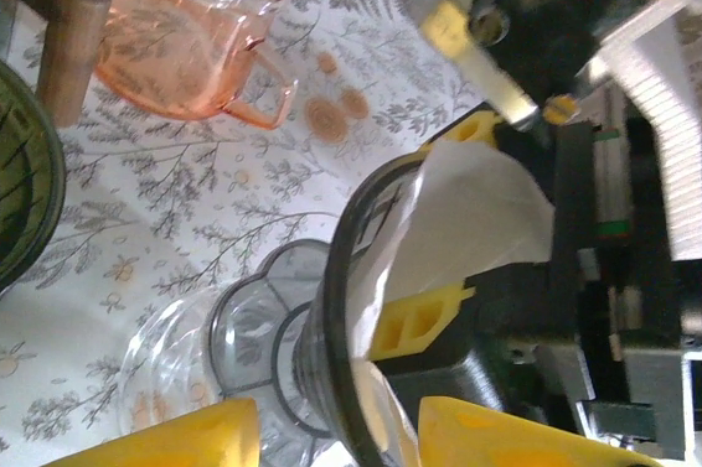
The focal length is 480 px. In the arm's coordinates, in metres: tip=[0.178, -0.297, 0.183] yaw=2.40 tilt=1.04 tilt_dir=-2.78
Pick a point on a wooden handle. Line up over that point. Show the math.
Wooden handle: at (68, 43)
Where the gripper would land: (322, 421)
Gap right in the picture ~ -0.060 m
Gap up in the picture ~ 0.143 m
Picture right, in the arm's axes = (cos(yaw), sin(yaw)) = (cos(2.40), sin(2.40)) = (-0.737, 0.675)
Picture up, in the arm's axes = (-sin(yaw), cos(yaw)) = (-0.675, -0.737)
Move = gap right * picture right + gap up * picture up = -0.060 * (-0.737, 0.675) + 0.143 * (-0.675, -0.737) = (-0.052, -0.146) m
New position = tip + move = (0.178, -0.297) + (-0.052, -0.146) = (0.126, -0.443) m
Distance to move = sqrt((-0.052)**2 + (-0.146)**2) = 0.155 m
Lined up to begin with (within 0.02 m)? 0.155 >= 0.02, so no
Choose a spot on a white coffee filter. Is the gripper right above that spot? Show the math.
White coffee filter: at (478, 217)
Where the gripper would land: (322, 421)
Gap right in the picture ~ 0.040 m
Gap up in the picture ~ 0.051 m
Picture right, in the arm's axes = (cos(yaw), sin(yaw)) = (cos(2.40), sin(2.40)) = (-0.737, 0.675)
Picture up, in the arm's axes = (-sin(yaw), cos(yaw)) = (-0.675, -0.737)
Move = gap right * picture right + gap up * picture up = 0.040 * (-0.737, 0.675) + 0.051 * (-0.675, -0.737) = (-0.064, -0.011) m
New position = tip + move = (0.178, -0.297) + (-0.064, -0.011) = (0.114, -0.308) m
Distance to move = sqrt((-0.064)**2 + (-0.011)**2) = 0.065 m
Lined up (within 0.02 m)? 0.065 >= 0.02, so no
